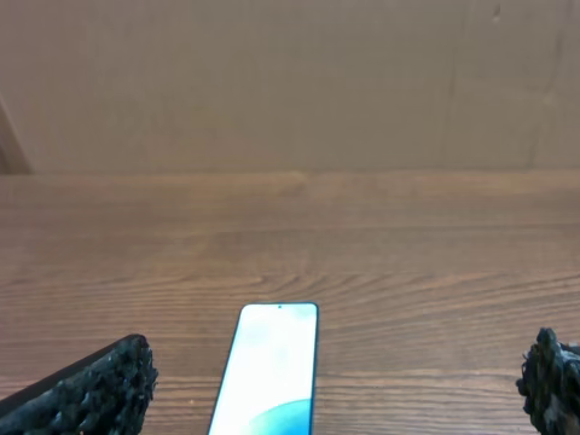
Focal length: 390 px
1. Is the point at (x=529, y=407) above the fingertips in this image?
no
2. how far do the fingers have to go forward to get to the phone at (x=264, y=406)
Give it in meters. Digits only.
0.134
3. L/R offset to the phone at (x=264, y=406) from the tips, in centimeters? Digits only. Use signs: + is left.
6.3
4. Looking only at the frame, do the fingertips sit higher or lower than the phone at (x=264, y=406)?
higher
